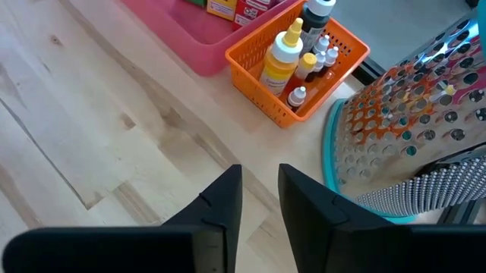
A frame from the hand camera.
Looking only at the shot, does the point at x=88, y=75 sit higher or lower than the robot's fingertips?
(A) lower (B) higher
(B) higher
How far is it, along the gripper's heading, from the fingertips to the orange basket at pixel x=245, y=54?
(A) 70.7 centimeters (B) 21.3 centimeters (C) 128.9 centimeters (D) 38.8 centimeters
(B) 21.3 centimeters
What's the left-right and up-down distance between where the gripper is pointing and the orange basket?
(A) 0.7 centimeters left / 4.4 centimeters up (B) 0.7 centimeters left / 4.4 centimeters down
(A) 0.7 centimeters left / 4.4 centimeters up
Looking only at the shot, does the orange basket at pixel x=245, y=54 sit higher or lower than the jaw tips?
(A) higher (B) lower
(A) higher
